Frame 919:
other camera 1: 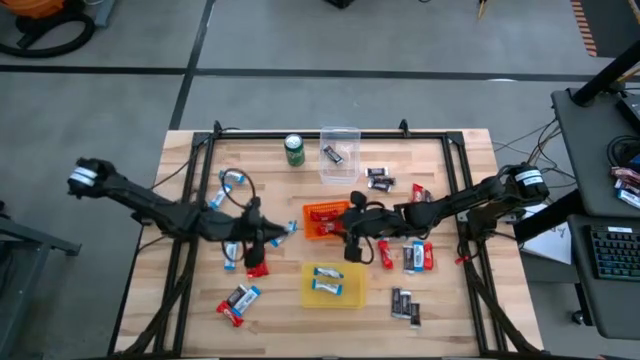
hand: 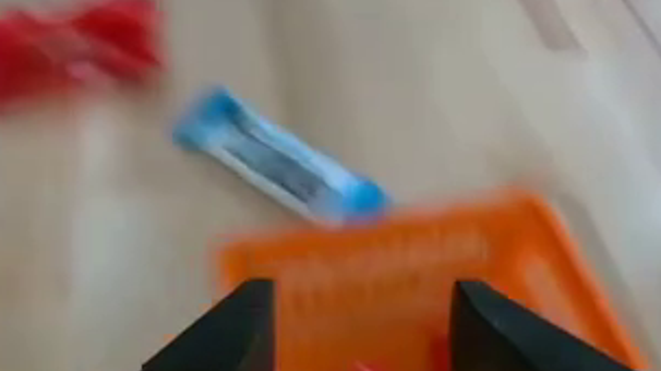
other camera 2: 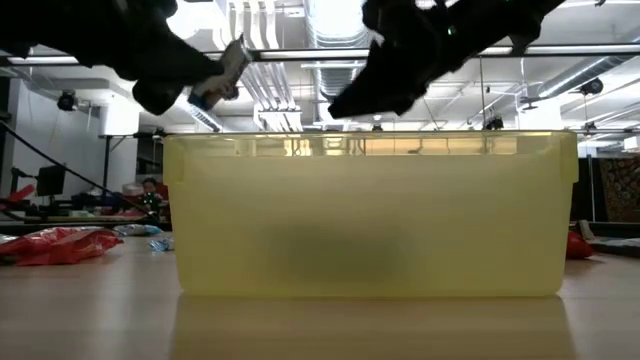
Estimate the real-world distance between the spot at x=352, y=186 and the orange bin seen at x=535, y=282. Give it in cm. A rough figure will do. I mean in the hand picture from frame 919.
9 centimeters.

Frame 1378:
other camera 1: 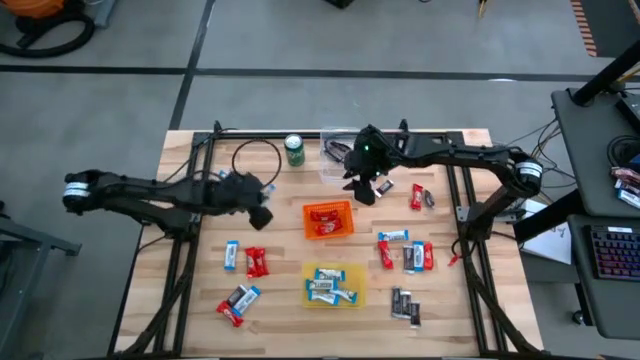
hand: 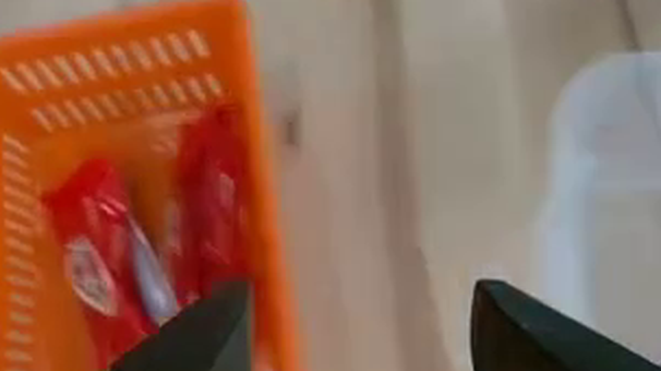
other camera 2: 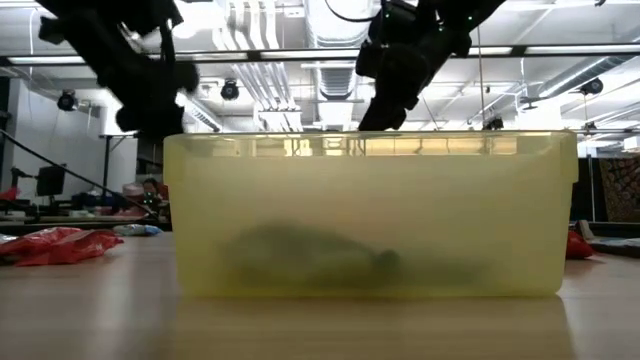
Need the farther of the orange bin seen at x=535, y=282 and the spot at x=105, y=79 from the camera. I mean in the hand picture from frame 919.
The spot at x=105, y=79.

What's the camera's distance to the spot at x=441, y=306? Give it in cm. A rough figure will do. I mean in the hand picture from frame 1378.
26 centimeters.

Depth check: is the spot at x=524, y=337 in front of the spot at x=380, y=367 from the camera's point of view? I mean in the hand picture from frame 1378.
Yes.

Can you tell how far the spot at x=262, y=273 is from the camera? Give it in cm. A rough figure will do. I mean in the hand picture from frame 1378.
22 centimeters.

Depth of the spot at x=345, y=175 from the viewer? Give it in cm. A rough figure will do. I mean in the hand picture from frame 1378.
28 centimeters.

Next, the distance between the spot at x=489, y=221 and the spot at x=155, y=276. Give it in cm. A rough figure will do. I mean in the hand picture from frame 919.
12 centimeters.

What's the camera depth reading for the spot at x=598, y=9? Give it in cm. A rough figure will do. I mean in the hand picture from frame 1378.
30 centimeters.

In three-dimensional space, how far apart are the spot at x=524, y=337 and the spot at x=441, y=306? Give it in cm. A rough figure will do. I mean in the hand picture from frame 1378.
18 centimeters.

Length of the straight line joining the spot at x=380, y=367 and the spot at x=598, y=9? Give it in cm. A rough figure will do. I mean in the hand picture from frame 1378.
17 centimeters.

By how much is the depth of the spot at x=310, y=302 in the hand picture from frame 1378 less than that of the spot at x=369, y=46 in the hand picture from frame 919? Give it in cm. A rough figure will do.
11 centimeters.

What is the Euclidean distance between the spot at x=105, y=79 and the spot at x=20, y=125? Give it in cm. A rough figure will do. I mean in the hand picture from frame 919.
4 centimeters.

